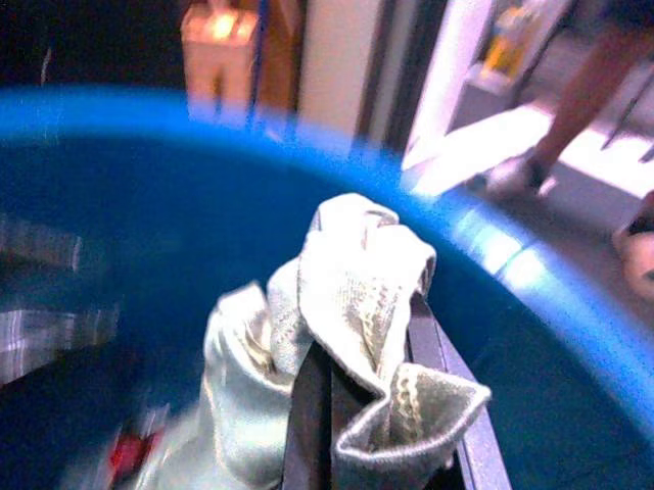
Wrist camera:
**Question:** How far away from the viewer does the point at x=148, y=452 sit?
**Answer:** about 24cm

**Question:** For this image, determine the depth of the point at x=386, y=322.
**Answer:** about 7cm

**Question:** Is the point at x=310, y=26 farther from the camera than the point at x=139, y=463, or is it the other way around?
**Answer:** the point at x=310, y=26

